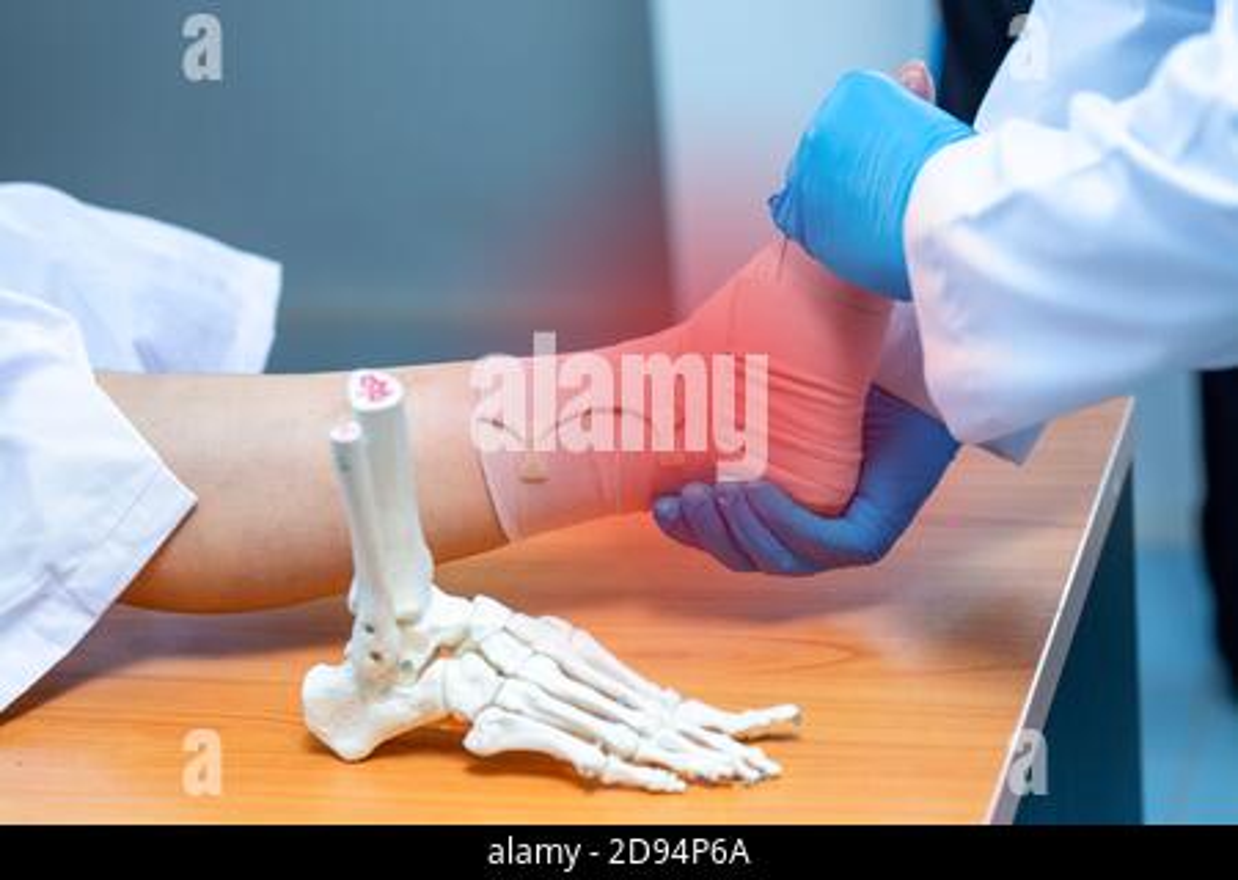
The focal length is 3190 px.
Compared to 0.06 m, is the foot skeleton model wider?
yes

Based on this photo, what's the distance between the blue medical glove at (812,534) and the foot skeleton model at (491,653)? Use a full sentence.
The distance of the blue medical glove at (812,534) from the foot skeleton model at (491,653) is about 0.20 m.

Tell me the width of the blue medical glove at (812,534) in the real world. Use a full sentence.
In reality, the blue medical glove at (812,534) is 0.09 m wide.

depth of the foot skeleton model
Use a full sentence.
From where the picture was taken, the foot skeleton model is about 1.44 m away.

